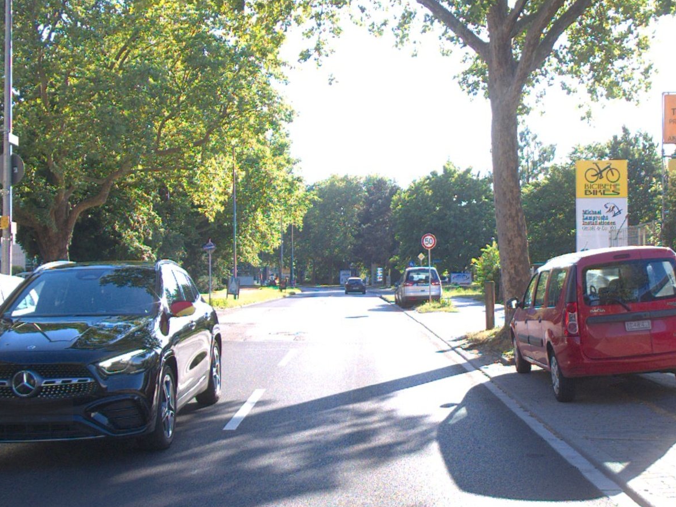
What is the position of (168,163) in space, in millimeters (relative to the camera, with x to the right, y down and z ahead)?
(-9159, -4652, 50708)

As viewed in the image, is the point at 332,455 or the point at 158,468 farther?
the point at 332,455

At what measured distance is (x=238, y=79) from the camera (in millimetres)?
41643

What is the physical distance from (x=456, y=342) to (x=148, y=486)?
43.3 ft

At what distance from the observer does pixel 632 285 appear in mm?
10764

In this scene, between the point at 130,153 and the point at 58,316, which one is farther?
the point at 130,153

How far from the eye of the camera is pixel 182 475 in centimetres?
676

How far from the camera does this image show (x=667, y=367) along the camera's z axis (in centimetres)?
1052

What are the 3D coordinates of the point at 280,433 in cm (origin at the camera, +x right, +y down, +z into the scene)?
(-53, 157, 841)

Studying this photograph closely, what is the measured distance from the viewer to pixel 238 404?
10.4 meters

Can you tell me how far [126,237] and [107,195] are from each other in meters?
8.17

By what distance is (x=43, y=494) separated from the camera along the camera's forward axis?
645cm

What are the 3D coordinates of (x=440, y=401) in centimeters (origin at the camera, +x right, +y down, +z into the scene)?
(117, 162, 1054)

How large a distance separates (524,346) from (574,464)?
5.75 meters

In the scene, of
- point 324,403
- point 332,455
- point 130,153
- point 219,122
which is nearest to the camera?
point 332,455

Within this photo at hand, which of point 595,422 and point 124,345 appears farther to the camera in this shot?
point 595,422

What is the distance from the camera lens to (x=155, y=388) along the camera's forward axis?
781cm

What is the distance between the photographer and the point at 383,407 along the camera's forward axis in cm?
1018

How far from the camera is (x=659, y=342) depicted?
32.4 feet

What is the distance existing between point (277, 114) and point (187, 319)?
113 feet

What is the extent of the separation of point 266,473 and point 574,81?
59.8ft

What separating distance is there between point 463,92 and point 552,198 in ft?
155

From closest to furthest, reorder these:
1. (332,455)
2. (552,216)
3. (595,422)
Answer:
(332,455) → (595,422) → (552,216)
